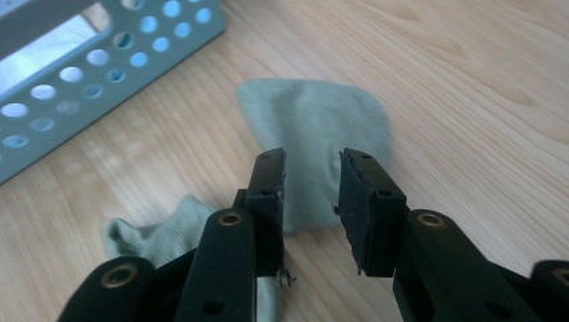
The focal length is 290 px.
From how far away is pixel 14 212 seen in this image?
15.9 cm

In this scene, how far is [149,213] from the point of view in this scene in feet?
0.510

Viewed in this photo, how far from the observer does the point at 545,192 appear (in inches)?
5.86

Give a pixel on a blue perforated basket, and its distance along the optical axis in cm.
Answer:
[101, 61], 14.7 cm

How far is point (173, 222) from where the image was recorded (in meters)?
0.113

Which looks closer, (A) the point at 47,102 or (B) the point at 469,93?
(A) the point at 47,102

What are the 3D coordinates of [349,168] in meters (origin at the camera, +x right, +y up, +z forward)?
(0.021, -0.002, 0.095)

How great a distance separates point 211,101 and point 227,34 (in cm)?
5.1

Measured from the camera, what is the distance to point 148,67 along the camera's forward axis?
0.560ft

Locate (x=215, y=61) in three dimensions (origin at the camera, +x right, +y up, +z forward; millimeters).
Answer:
(-44, 64, 186)

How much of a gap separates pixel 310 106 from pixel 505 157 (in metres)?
0.108

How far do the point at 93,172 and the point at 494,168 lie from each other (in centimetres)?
22.1

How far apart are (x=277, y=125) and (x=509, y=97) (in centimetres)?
13.6

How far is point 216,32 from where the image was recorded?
0.188 m

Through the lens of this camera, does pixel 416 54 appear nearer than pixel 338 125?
No

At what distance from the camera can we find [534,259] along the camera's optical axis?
5.46 inches

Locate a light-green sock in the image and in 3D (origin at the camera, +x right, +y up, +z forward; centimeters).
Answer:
[316,114], at (1.8, 2.6, 16.2)

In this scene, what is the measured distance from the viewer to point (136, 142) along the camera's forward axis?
170mm
